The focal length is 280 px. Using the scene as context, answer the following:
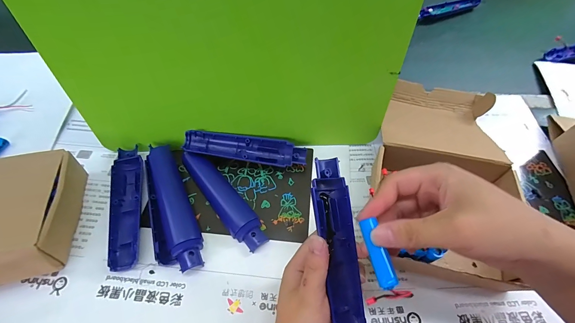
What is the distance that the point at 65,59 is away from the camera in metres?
0.310

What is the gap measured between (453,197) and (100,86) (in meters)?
0.399

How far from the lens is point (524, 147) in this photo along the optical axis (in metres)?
0.442

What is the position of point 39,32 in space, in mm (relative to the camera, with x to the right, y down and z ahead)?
(-254, -132, 285)

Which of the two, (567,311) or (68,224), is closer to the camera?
(567,311)

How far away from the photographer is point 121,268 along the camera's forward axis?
1.010 feet

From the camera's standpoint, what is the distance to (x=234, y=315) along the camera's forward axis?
11.56 inches

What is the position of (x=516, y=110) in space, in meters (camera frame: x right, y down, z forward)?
(0.378, -0.084, 0.460)

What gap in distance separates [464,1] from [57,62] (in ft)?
2.567

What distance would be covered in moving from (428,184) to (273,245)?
7.62 inches

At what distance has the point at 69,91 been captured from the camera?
327 mm

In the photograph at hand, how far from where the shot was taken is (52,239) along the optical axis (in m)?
0.297

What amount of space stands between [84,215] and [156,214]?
0.337 feet

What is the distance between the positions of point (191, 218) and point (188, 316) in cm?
10.5

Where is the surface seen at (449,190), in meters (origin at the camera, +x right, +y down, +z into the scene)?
(0.118, 0.021, 0.203)

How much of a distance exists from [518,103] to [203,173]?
1.715 feet

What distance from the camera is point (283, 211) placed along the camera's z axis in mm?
363

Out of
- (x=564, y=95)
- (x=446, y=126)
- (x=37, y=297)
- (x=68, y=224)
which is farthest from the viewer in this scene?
(x=564, y=95)

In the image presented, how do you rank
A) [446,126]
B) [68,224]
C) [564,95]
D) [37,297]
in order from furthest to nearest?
[564,95]
[446,126]
[68,224]
[37,297]

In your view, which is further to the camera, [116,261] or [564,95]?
[564,95]

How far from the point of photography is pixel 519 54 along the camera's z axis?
557 mm

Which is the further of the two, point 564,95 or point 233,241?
point 564,95

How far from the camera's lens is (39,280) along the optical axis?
0.307 m
